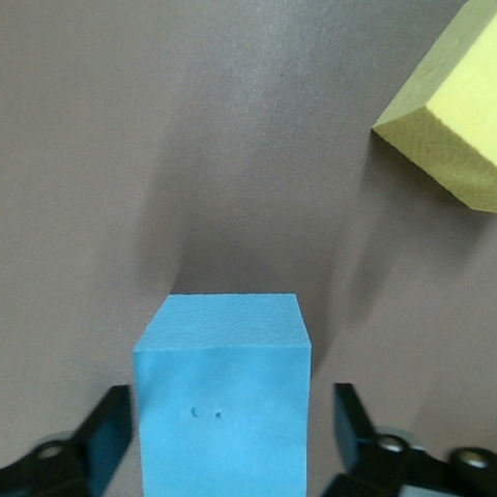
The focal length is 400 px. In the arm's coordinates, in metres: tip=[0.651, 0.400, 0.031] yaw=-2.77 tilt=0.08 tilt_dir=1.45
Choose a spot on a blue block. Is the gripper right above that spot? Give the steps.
Blue block: at (221, 405)
Going straight down, the gripper lands at: (232, 396)
Offset right in the image ≈ -0.001 m
Offset up in the image ≈ 0.013 m (measured parallel to the ground, though from here the point appears below the landing spot)
Image right, in the arm's axes = (cos(yaw), sin(yaw)) = (cos(-2.77), sin(-2.77)) = (-0.932, -0.363)
Image up, in the arm's axes = (-sin(yaw), cos(yaw)) = (0.363, -0.932)
Move = offset right × image right + offset up × image up = -0.001 × (-0.932, -0.363) + 0.013 × (0.363, -0.932) = (0.006, -0.012) m
Target = tip + move = (0.651, 0.400) + (0.006, -0.012) = (0.657, 0.388) m
Length of the move = √(0.006² + (-0.012)²) = 0.013 m
Lined up (within 0.02 m)? 0.013 < 0.02, so yes
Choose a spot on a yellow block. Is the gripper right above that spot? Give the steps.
Yellow block: at (495, 115)
Going straight down, the gripper lands at: (232, 396)
Offset right in the image ≈ 0.083 m
Offset up in the image ≈ 0.106 m
Image right, in the arm's axes = (cos(yaw), sin(yaw)) = (cos(-2.77), sin(-2.77)) = (-0.932, -0.363)
Image up, in the arm's axes = (-sin(yaw), cos(yaw)) = (0.363, -0.932)
Move = offset right × image right + offset up × image up = 0.083 × (-0.932, -0.363) + 0.106 × (0.363, -0.932) = (-0.039, -0.129) m
Target = tip + move = (0.651, 0.400) + (-0.039, -0.129) = (0.612, 0.271) m
Length of the move = √((-0.039)² + (-0.129)²) = 0.135 m
Lined up (within 0.02 m)? 0.135 ≥ 0.02, so no
